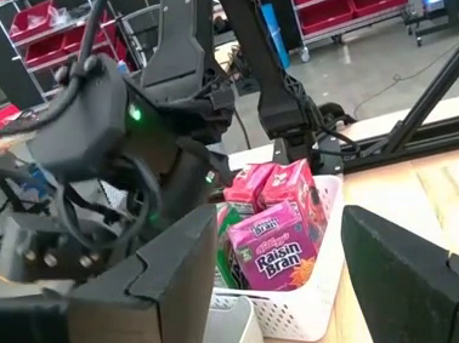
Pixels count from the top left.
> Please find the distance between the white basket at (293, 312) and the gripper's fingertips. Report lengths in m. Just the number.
0.305
